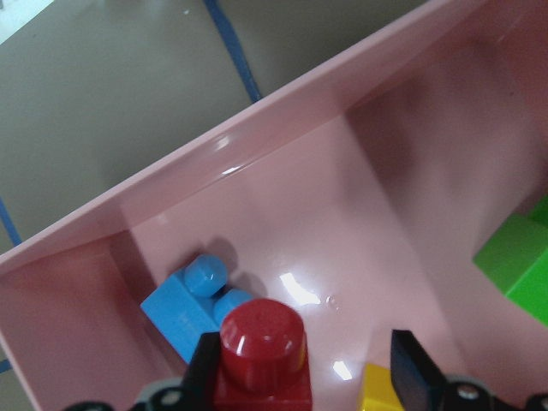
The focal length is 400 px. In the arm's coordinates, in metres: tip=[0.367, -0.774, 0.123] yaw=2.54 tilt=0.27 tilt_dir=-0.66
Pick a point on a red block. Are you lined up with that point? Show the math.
Red block: pixel (263, 374)
Going straight down, the gripper lands at: (305, 348)
Gap right in the picture ≈ -0.006 m
Gap up in the picture ≈ 0.007 m, after correcting for the viewing angle (in raw pixels, the point is below the landing spot)
Picture right, in the arm's axes = (cos(yaw), sin(yaw)) = (cos(2.54), sin(2.54)) = (-0.824, 0.566)
Picture up, in the arm's axes = (-sin(yaw), cos(yaw)) = (-0.566, -0.824)
Move = gap right × picture right + gap up × picture up = -0.006 × (-0.824, 0.566) + 0.007 × (-0.566, -0.824) = (0.001, -0.009) m
New position = tip + move = (0.367, -0.774) + (0.001, -0.009) = (0.368, -0.783) m
Length of the move = √(0.001² + (-0.009)²) = 0.009 m
Lined up (within 0.02 m)? 0.009 < 0.02, so yes
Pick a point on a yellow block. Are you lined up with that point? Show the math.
Yellow block: pixel (379, 397)
Going straight down, the gripper lands at: (305, 348)
Gap right in the picture ≈ 0.028 m
Gap up in the picture ≈ -0.076 m
Picture right, in the arm's axes = (cos(yaw), sin(yaw)) = (cos(2.54), sin(2.54)) = (-0.824, 0.566)
Picture up, in the arm's axes = (-sin(yaw), cos(yaw)) = (-0.566, -0.824)
Move = gap right × picture right + gap up × picture up = 0.028 × (-0.824, 0.566) + (-0.076) × (-0.566, -0.824) = (0.020, 0.078) m
New position = tip + move = (0.367, -0.774) + (0.020, 0.078) = (0.387, -0.696) m
Length of the move = √(0.020² + 0.078²) = 0.081 m
Lined up (within 0.02 m)? 0.081 ≥ 0.02, so no
